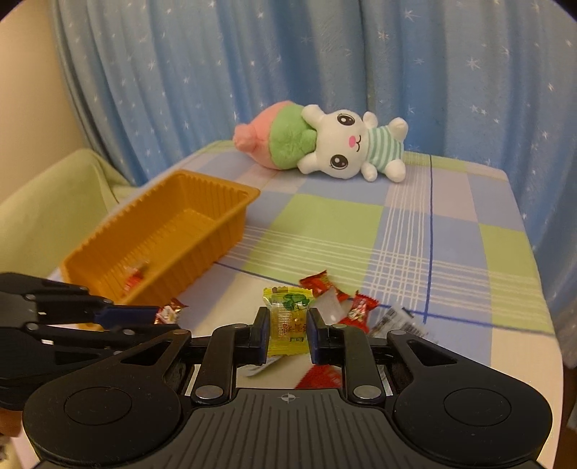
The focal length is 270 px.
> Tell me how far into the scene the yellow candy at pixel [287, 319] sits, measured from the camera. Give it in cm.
That's 13.8cm.
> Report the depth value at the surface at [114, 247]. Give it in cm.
Looks like 37.0cm.
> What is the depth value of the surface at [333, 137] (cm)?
Close to 40.6cm.
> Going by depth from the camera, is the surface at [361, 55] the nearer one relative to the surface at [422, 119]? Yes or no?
yes
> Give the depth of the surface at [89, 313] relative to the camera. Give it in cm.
The depth is 14.7cm.
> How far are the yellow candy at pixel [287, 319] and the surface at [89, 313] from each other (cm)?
Looks like 13.9cm.
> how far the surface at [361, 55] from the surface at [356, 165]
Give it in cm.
roughly 28.3cm
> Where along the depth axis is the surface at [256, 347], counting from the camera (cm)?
Roughly 8.7cm.
